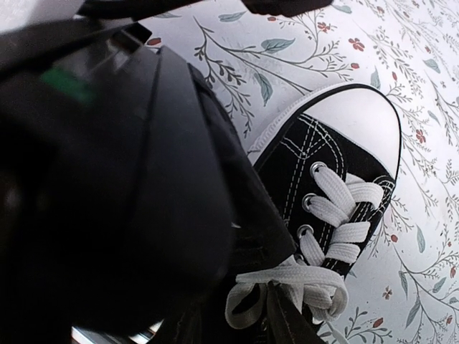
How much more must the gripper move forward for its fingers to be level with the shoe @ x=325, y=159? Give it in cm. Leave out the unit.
4.9
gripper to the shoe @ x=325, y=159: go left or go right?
right
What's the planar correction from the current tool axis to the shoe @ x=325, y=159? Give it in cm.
4.8 right, 4.1 up
